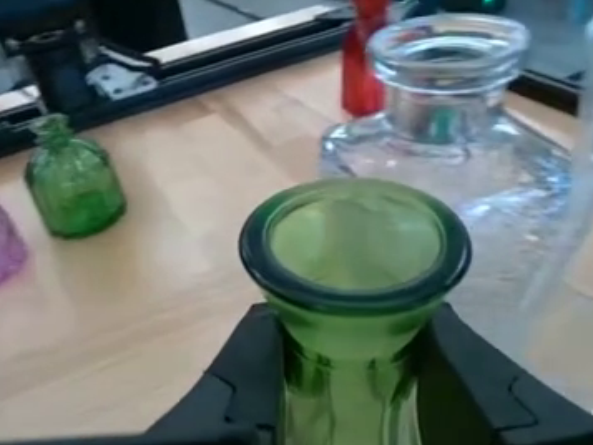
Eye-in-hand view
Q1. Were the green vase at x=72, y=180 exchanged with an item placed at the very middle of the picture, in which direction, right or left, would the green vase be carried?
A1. right

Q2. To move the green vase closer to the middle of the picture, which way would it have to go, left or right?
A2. right

